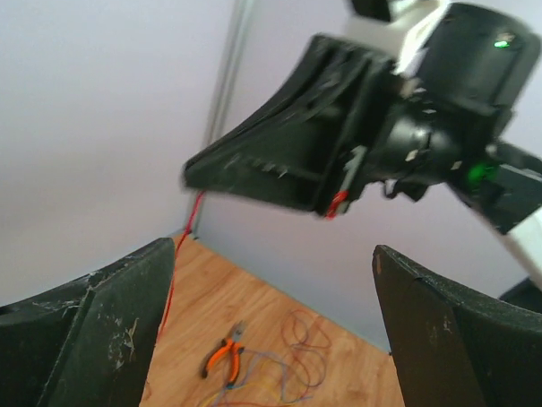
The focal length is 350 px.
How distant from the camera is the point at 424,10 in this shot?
19.1 centimetres

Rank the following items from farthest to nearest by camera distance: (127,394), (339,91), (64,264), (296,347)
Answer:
1. (296,347)
2. (64,264)
3. (339,91)
4. (127,394)

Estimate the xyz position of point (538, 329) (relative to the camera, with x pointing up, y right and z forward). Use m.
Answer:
(-0.022, 0.048, 0.061)

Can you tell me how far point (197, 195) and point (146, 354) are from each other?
3.047 ft

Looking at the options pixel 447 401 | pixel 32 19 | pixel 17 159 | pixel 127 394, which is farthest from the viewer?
pixel 17 159

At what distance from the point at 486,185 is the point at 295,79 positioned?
16.4cm

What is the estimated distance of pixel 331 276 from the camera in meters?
0.923

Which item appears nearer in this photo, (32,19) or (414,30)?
(414,30)

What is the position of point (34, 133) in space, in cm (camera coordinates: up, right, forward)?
(10.7, -36.1, 53.2)

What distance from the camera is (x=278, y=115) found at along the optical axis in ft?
0.661

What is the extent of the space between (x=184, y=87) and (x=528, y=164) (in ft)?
2.275

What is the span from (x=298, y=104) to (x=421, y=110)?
9.9 centimetres

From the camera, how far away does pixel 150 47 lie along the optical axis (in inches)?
25.69

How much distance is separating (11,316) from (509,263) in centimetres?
87.2

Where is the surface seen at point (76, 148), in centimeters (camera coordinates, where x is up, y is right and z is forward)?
(9.6, -33.9, 60.8)

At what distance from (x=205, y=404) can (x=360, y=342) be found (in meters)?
0.406

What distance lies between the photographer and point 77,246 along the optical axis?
706 millimetres

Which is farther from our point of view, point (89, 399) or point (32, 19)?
point (32, 19)

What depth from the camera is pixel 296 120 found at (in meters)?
0.194

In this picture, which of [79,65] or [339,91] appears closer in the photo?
[339,91]

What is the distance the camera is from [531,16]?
0.599m

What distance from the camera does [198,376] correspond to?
63.4cm

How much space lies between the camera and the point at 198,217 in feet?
3.479
